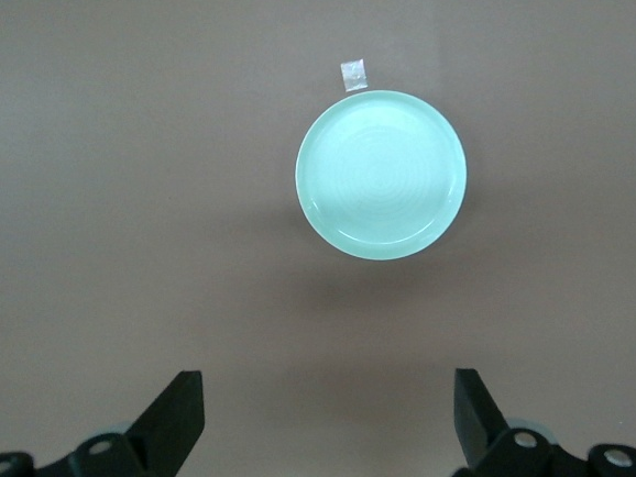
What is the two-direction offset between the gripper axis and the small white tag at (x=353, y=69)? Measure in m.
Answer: Right 0.008 meters / up 0.193 meters
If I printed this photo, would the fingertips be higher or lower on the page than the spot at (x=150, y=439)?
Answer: Higher
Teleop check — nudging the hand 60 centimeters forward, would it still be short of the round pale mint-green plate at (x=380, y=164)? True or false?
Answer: False
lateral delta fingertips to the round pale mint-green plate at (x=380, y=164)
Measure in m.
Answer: Right 0.037 meters
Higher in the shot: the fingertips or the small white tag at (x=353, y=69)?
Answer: The small white tag at (x=353, y=69)
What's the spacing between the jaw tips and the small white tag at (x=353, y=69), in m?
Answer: 0.358 meters
